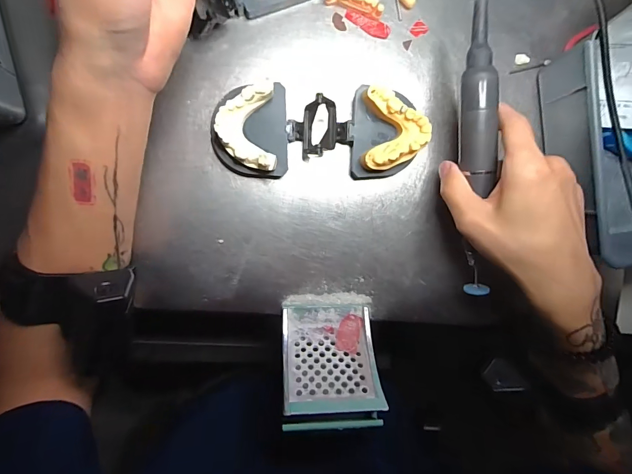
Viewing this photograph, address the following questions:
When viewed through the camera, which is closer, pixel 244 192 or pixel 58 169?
pixel 58 169

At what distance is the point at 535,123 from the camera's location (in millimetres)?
324

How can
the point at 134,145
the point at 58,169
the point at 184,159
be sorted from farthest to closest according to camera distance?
the point at 184,159
the point at 134,145
the point at 58,169

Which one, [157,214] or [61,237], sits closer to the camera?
[61,237]

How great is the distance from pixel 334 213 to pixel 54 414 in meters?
0.26

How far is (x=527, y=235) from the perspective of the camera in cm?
23.6

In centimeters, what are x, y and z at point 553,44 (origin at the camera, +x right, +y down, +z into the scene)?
(21.3, -17.2, 32.3)

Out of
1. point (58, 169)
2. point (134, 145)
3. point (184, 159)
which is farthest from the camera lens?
point (184, 159)

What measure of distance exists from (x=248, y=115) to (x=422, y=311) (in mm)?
227

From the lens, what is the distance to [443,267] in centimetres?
32.8

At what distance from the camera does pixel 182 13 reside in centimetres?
20.5

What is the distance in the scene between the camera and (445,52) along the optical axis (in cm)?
30.9

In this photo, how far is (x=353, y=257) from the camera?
0.32m

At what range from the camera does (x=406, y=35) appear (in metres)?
0.30

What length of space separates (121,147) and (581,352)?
1.086ft

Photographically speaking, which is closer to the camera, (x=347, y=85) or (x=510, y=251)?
(x=510, y=251)

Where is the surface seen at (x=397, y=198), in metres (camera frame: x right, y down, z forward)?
(0.071, -0.034, 0.314)

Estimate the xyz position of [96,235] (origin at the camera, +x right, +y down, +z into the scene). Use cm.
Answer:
(-13.8, -0.1, 22.7)

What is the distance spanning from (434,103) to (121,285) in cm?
27.9

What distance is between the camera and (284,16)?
29.2 cm

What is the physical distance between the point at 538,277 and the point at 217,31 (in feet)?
0.98

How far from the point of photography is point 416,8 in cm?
30.4

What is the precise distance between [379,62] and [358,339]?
0.23 m
